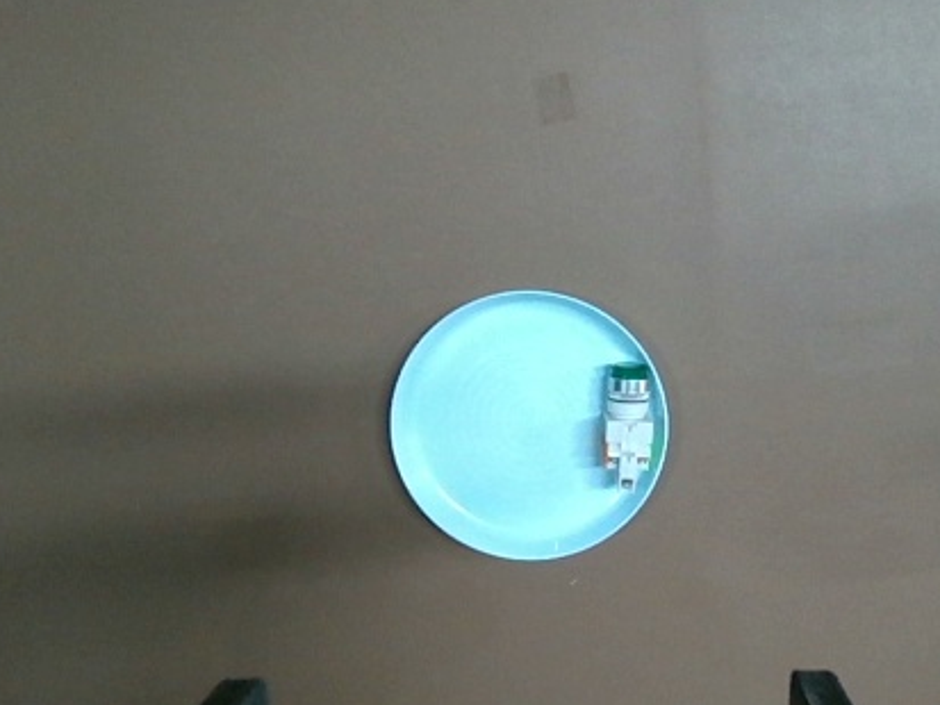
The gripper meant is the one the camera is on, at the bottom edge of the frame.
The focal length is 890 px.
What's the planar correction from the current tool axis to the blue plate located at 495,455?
Left by 2.2 in, then down by 1.6 in

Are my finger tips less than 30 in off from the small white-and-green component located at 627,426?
Yes

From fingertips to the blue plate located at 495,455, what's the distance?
About 17.4 in

